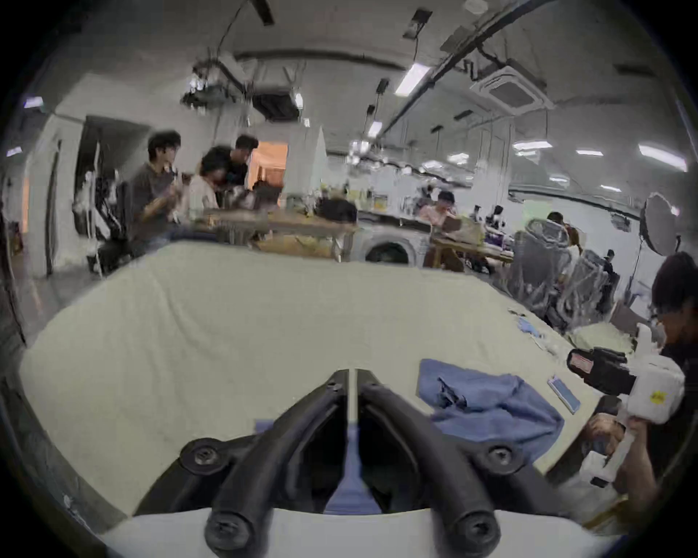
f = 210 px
Of the surface at x=488, y=254 and the surface at x=319, y=160, the lower depth value goes to the surface at x=488, y=254.
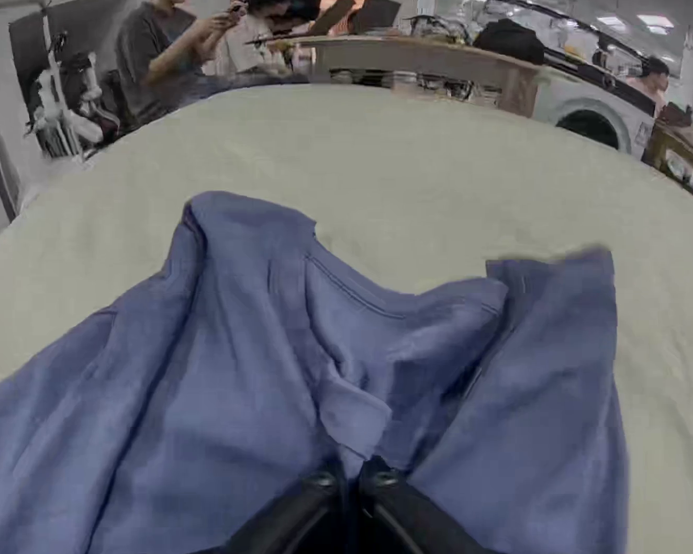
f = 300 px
Of the surface at x=365, y=146 and the surface at x=153, y=195, the lower depth value goes to the surface at x=153, y=195.
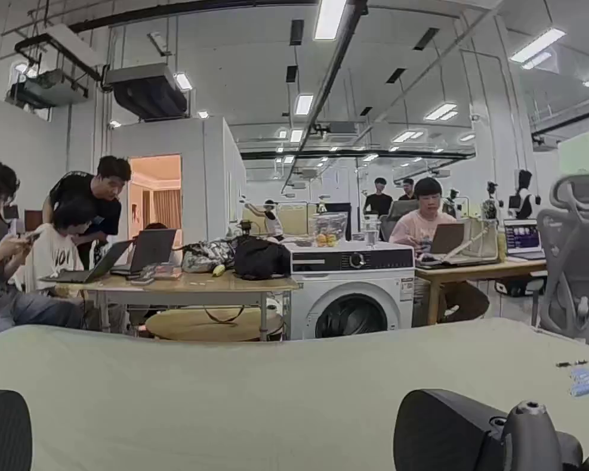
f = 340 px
Of the surface at x=271, y=436 and the surface at x=460, y=14, the lower depth value goes to the surface at x=271, y=436.
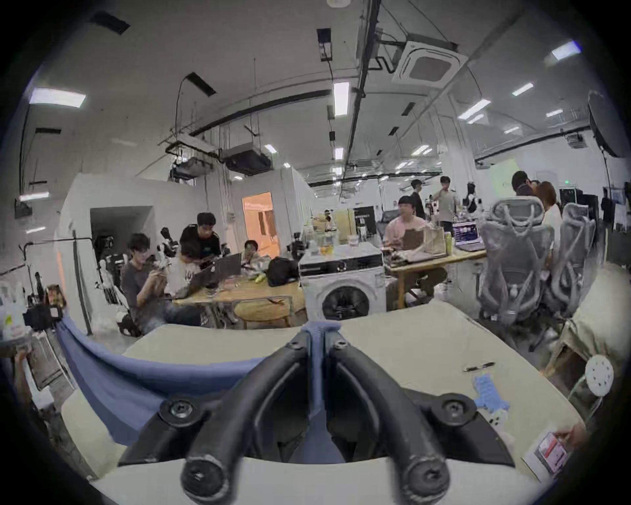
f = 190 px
Of the surface at x=198, y=114 and the surface at x=408, y=167, the lower depth value goes to the surface at x=198, y=114.
